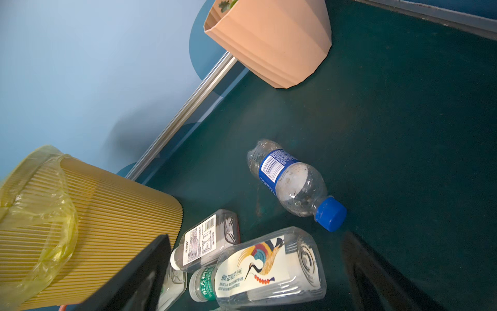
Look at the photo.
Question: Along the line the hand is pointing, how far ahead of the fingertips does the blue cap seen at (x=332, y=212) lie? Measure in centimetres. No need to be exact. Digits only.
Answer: 7

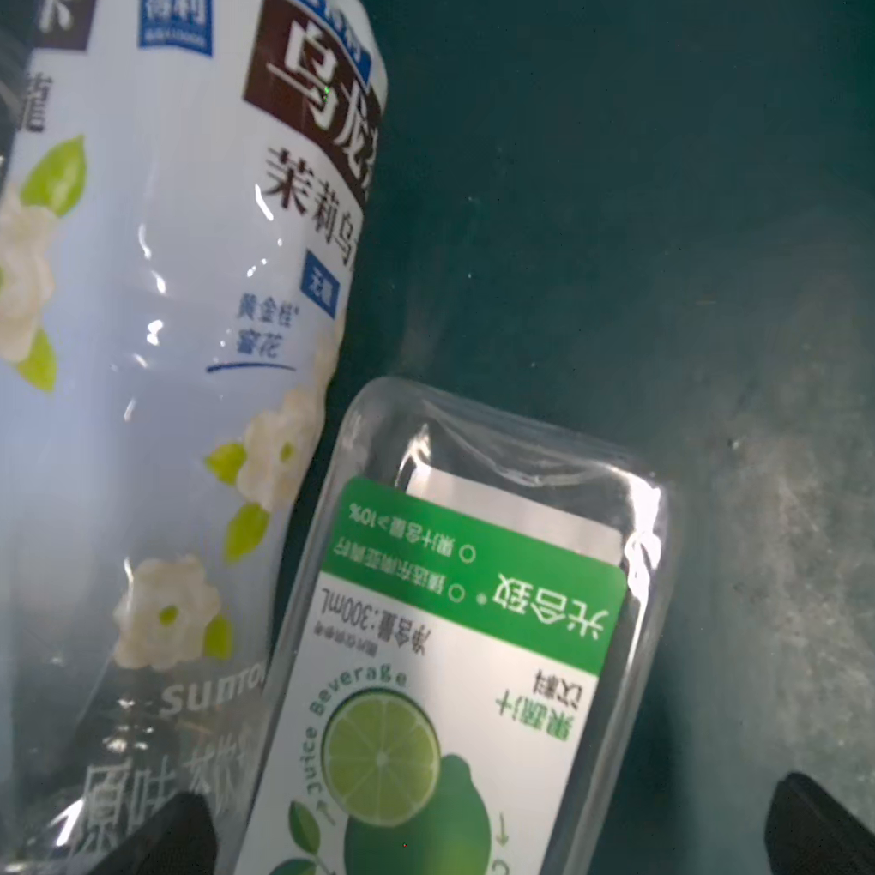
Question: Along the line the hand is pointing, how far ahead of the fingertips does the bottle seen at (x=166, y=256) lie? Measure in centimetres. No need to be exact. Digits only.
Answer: 4

